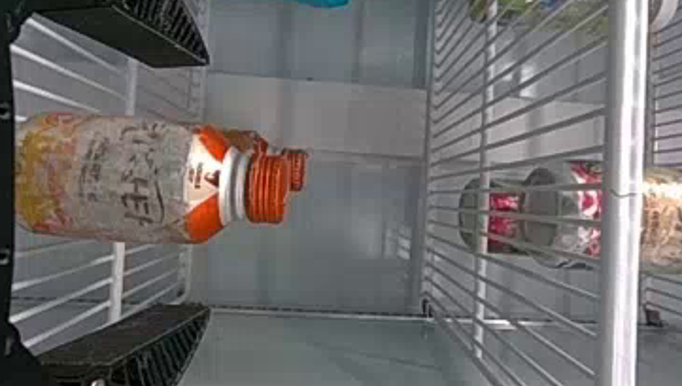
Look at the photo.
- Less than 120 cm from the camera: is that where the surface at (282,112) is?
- yes
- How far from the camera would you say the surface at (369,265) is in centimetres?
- 51.0 cm
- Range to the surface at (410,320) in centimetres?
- 47.4 cm
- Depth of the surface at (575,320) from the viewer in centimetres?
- 51.0 cm
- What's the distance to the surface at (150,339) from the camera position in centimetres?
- 14.1 cm
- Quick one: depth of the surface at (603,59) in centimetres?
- 52.8 cm
